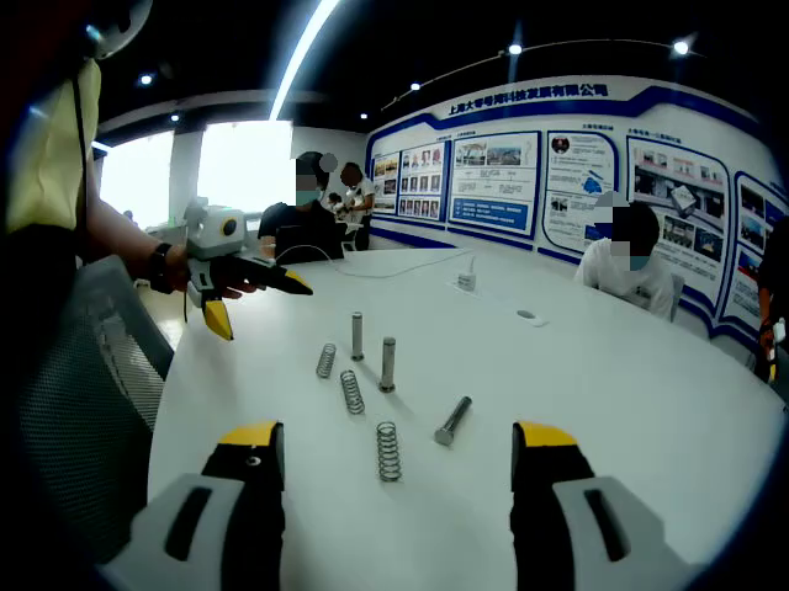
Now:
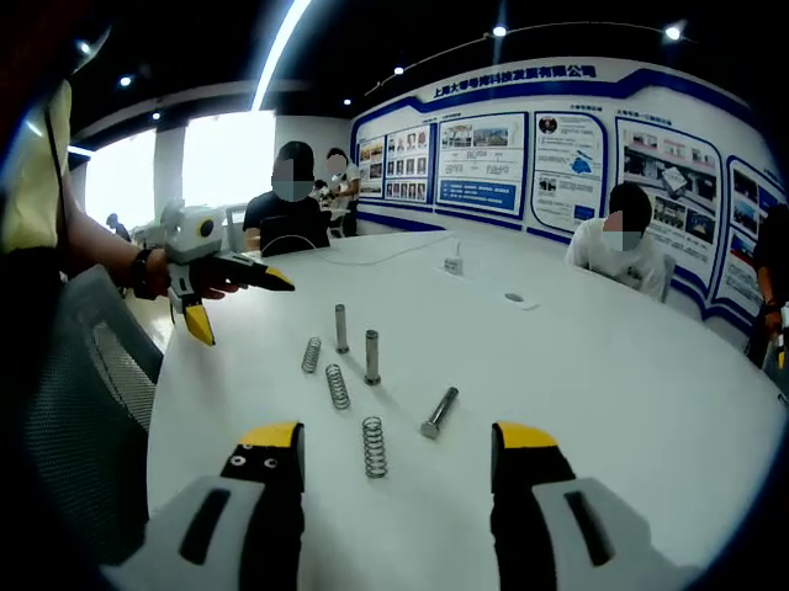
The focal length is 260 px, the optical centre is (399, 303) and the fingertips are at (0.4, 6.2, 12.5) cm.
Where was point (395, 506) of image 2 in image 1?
[407, 510]
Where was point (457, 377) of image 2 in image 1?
[470, 387]
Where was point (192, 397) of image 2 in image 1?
[203, 394]
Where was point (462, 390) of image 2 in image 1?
[474, 399]
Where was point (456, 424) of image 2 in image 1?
[469, 431]
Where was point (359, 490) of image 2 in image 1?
[372, 494]
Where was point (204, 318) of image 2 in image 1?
[223, 313]
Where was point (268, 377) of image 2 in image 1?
[282, 379]
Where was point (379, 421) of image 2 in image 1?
[393, 426]
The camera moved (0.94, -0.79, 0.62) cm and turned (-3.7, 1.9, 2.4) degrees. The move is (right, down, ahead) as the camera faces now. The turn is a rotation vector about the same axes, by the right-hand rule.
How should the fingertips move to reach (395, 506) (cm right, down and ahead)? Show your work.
Same point in image 1: (407, 510)
Lens distortion: large, but it has little effect on this depth
Corrected for the turn = (407, 510) rotated by (3.7, -1.9, -2.4) degrees = (406, 483)
Shift in y = 483 - 506 = -23 px
Pixels from centre = 483 - 303 = 180 px
Depth = (focal length × move down - pixels from centre × move ahead) / shift = (260 × (-0.79) - 180 × 0.62) / (-23) = (-205.4 - 111.6) / (-23) = -317 / (-23) = 13.8 cm
Right of the camera ≈ -0.3 cm
Down from the camera ≈ 14.0 cm
Offset = (right, down, depth) - fingertips = (-0.3, 14.0, 13.8) - (0.4, 6.2, 12.5) = (-0.7, 7.8, 1.3) cm
Is that point where the fingertips would close? no
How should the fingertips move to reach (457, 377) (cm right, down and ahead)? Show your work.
Same point in image 1: (470, 387)
Lens distortion: too large to triangulate
Depth by eye ≈ 26.9 cm
Right of the camera ≈ 6.4 cm
Down from the camera ≈ 8.1 cm
Offset = (right, down, depth) - fingertips = (6.4, 8.1, 26.9) - (0.4, 6.2, 12.5) = (6.0, 1.9, 14.4) cm
Is that point where the fingertips would close? no
